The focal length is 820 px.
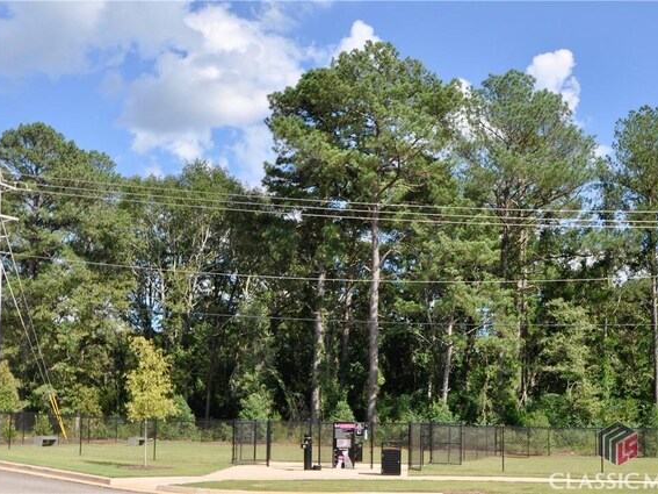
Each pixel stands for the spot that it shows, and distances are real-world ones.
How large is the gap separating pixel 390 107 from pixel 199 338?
79.3 feet

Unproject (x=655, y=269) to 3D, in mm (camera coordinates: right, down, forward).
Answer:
(22059, 1491, 55892)

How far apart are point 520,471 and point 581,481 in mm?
5017

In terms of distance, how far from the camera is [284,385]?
60.6 metres

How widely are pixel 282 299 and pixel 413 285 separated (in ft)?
46.7

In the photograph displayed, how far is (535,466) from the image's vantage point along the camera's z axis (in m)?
33.3

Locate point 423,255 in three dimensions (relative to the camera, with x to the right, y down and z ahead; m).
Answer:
(6.03, 0.52, 52.87)

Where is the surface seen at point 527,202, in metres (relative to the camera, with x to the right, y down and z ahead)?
(13.42, -2.98, 55.81)

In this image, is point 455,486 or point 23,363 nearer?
point 455,486

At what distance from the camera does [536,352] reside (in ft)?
190

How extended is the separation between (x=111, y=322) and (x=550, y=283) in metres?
31.1

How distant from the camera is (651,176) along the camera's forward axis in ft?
181

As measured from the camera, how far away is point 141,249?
62.7 meters

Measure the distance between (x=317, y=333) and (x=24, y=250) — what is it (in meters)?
21.6

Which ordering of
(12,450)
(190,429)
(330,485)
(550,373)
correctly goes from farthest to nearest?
1. (550,373)
2. (190,429)
3. (12,450)
4. (330,485)

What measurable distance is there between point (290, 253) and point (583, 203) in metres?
20.0

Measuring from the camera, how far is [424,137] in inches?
2020

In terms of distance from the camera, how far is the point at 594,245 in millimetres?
52344

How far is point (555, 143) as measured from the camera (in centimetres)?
5473

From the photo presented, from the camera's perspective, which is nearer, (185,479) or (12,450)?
(185,479)

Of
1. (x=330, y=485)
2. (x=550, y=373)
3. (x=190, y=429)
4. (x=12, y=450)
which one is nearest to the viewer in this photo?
(x=330, y=485)

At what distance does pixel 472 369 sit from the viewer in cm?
5738

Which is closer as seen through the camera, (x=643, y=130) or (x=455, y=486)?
(x=455, y=486)
